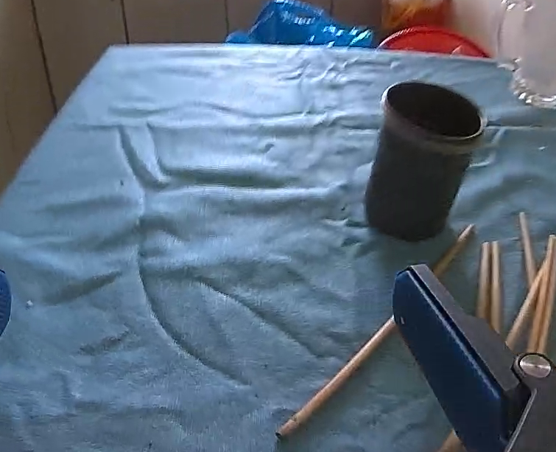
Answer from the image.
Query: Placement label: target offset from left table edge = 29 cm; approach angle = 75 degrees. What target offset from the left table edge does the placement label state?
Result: 29 cm
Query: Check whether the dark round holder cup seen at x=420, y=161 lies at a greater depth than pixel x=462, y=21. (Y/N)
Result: N
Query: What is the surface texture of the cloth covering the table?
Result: The cloth is wrinkled, with many visible creases and folds.
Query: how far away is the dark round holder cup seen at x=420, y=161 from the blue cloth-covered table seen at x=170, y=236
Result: 19.4 cm
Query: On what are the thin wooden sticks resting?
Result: The thin wooden sticks are resting on the blue cloth.
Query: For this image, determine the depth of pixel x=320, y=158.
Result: 43.0 cm
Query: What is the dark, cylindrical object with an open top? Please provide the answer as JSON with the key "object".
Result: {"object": "cup"}
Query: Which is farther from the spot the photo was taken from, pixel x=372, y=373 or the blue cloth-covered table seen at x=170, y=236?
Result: The blue cloth-covered table seen at x=170, y=236
